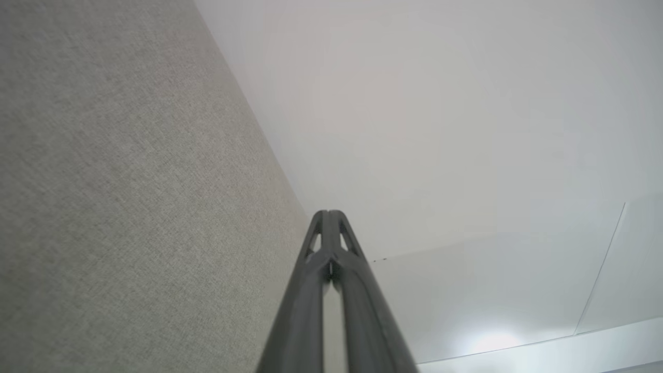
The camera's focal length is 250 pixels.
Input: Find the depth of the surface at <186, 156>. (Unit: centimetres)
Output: About 20 centimetres from the camera.
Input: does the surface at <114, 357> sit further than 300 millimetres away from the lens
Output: No
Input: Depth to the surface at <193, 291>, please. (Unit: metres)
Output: It's 0.18 metres away.
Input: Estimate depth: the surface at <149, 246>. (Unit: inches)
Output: Around 6 inches.
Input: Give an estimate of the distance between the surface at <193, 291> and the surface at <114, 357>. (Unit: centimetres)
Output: ~6 centimetres
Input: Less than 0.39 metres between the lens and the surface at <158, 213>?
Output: Yes
